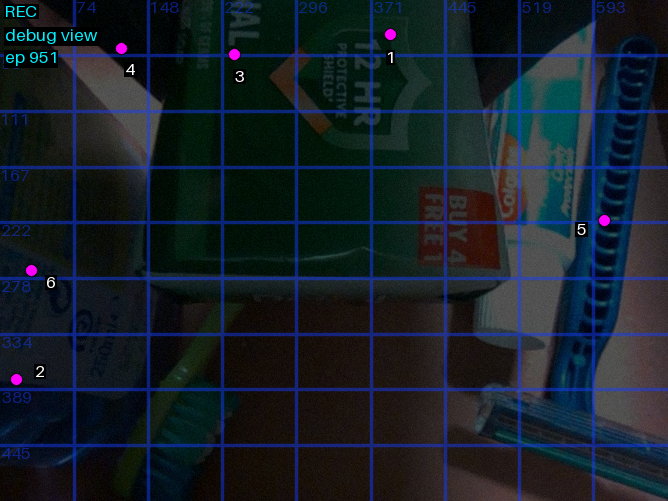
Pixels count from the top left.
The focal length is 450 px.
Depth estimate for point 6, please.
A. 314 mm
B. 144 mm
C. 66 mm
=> C. 66 mm
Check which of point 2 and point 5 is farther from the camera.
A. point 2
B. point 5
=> B. point 5
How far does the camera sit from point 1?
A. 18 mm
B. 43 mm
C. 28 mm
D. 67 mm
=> D. 67 mm
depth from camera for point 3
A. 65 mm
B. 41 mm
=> A. 65 mm
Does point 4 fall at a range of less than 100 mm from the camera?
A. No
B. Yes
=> B. Yes
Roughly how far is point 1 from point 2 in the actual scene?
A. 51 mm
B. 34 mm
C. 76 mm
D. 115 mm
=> C. 76 mm
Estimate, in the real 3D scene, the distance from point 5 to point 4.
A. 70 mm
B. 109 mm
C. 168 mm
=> B. 109 mm
